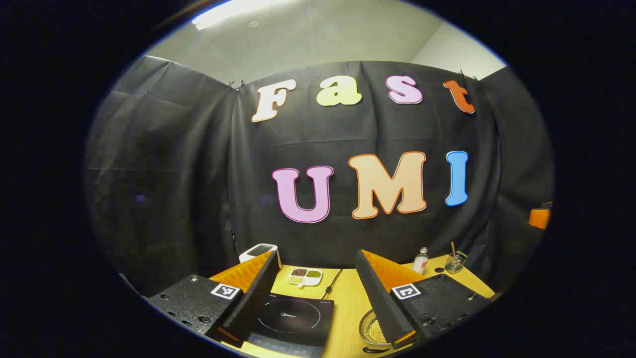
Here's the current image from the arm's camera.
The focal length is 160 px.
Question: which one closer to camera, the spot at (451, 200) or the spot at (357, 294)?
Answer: the spot at (357, 294)

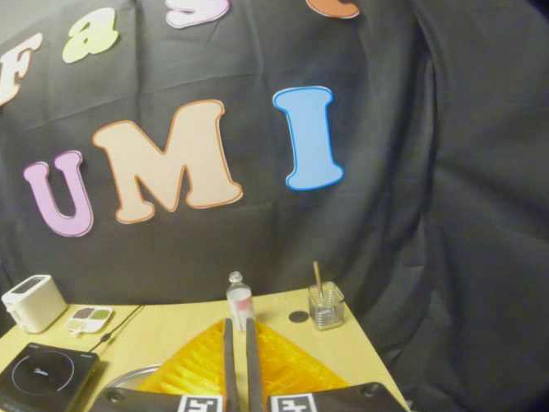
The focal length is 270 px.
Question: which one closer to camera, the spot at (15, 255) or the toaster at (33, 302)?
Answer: the toaster at (33, 302)

